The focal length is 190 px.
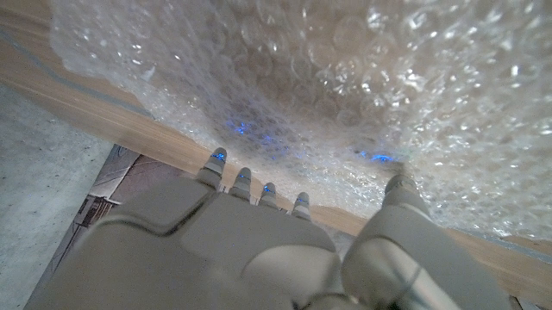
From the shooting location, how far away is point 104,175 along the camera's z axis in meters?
0.439

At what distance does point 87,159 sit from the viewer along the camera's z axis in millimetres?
432

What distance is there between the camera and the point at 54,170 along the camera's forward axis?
0.400 meters

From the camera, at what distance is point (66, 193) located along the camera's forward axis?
1.366 ft

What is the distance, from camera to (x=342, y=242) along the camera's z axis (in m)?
0.452

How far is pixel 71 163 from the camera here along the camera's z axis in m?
0.414

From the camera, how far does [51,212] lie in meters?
0.409
